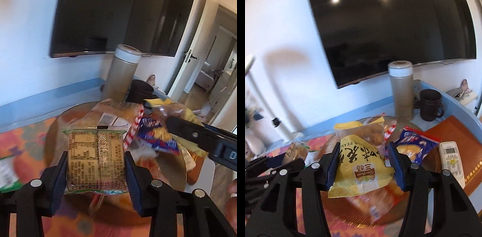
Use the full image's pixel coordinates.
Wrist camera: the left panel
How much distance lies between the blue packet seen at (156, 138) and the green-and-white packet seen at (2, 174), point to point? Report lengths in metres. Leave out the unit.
0.27

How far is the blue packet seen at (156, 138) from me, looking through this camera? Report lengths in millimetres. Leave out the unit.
258

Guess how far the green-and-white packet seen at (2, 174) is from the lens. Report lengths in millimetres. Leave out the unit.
177

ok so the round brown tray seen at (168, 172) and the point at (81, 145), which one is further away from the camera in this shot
round brown tray seen at (168, 172)

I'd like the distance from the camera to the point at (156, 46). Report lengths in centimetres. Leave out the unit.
61

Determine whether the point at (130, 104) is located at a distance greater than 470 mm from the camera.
no

